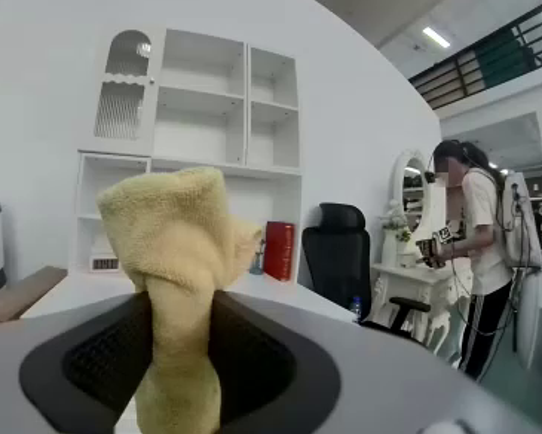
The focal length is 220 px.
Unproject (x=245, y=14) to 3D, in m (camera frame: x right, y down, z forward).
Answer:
(-0.059, -1.330, 1.166)

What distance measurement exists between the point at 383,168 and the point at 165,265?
1896 mm

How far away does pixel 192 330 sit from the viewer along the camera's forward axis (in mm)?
97

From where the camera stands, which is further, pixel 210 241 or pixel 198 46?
pixel 198 46

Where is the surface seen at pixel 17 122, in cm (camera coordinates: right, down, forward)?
(-131.6, -48.7, 61.5)

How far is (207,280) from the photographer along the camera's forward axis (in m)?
0.097

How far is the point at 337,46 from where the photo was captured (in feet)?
5.035

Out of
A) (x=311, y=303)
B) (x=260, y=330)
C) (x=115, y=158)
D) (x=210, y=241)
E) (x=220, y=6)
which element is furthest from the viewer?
(x=220, y=6)

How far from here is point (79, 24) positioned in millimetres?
690

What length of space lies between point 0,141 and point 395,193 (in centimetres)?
259.7

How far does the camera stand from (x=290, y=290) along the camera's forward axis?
3.239ft

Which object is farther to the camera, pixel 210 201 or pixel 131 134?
pixel 131 134

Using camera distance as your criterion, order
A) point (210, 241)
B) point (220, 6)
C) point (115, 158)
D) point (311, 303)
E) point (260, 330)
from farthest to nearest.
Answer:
point (220, 6) > point (311, 303) > point (115, 158) > point (210, 241) > point (260, 330)

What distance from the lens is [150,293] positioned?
91mm

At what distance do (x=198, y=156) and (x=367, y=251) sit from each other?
1.196 m

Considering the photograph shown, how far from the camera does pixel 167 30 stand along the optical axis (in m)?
0.733

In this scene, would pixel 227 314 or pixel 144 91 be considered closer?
pixel 227 314

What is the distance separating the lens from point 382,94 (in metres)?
1.749

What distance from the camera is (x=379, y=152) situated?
1.694m

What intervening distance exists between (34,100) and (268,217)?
1505mm

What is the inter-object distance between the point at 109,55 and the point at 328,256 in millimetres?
1534

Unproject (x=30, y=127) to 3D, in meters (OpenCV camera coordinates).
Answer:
(-1.228, -0.458, 0.661)

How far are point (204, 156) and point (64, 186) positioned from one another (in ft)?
2.495
